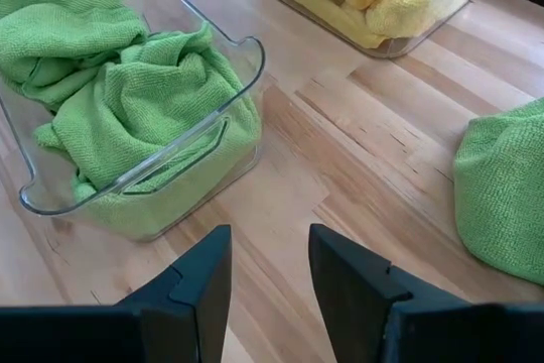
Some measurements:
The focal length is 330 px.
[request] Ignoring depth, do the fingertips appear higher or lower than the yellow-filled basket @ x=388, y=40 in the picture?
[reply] The fingertips are lower in the picture.
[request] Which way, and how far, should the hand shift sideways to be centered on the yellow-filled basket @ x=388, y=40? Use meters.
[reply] Estimate: 0.127 m to the right.
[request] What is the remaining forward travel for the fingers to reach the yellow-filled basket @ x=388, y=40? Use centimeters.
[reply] About 24.2 cm, forward only.
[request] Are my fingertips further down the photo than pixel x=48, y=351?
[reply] No.
